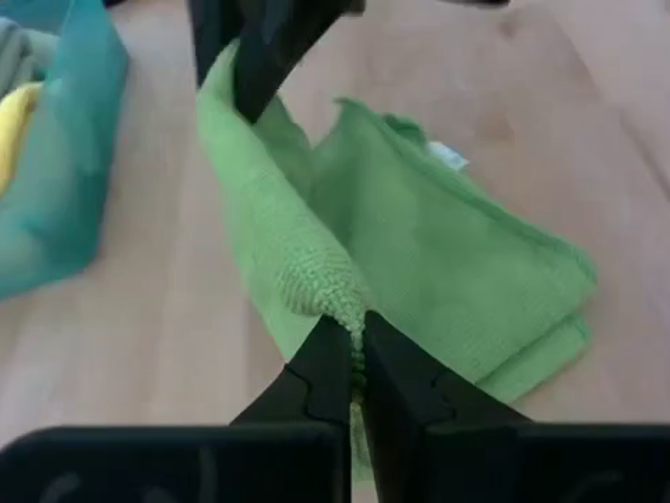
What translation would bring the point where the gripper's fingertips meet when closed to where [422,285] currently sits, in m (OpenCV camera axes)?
(0.032, -0.006, 0.081)

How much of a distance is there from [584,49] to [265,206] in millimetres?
214

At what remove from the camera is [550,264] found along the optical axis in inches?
7.10

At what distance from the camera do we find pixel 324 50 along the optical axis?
307 mm

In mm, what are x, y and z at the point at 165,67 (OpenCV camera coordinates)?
(-135, -146, 353)

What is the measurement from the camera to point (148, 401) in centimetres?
20.5

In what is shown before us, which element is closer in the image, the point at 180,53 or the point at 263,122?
the point at 263,122

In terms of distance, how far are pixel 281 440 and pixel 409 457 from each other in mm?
37

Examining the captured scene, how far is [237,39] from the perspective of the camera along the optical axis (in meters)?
0.16

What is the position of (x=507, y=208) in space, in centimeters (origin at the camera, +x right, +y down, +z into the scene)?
(7.8, -1.9, 20.9)

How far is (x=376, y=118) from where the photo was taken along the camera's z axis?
0.741 ft

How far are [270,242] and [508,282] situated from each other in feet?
0.34

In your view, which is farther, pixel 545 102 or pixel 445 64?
pixel 445 64

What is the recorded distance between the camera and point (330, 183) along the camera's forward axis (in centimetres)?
22.2

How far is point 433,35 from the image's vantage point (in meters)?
0.28

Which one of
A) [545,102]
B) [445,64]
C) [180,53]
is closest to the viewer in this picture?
[545,102]

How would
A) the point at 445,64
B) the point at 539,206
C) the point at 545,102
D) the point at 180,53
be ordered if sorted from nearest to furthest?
the point at 539,206
the point at 545,102
the point at 445,64
the point at 180,53

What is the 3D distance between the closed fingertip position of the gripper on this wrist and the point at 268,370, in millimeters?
100

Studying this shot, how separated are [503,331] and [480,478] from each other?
13.6 cm

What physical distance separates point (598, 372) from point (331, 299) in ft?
0.39

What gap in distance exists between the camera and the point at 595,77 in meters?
0.23

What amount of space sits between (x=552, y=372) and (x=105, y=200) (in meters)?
0.27

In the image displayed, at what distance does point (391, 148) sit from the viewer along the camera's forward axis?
219mm

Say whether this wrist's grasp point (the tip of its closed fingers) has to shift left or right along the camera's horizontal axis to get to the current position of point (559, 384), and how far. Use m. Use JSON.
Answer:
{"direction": "right", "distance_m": 0.077}

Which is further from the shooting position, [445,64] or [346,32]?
[346,32]

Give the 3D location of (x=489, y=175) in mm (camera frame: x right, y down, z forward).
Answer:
(74, -36, 221)

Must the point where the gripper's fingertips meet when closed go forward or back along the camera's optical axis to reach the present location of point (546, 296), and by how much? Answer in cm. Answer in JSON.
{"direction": "forward", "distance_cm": 6.4}
